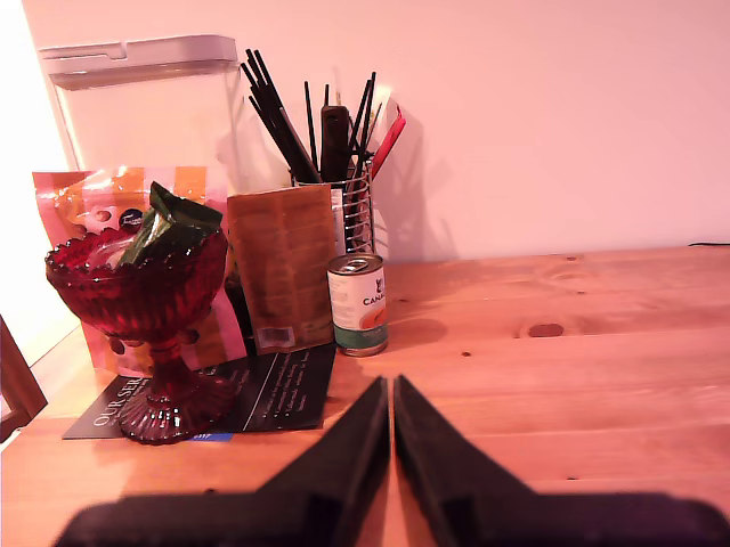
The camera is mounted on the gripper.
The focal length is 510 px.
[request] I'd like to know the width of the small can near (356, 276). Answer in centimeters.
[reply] 5.1cm
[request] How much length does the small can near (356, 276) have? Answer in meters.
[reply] 0.106m
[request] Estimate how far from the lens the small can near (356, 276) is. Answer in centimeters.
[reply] 47.6cm
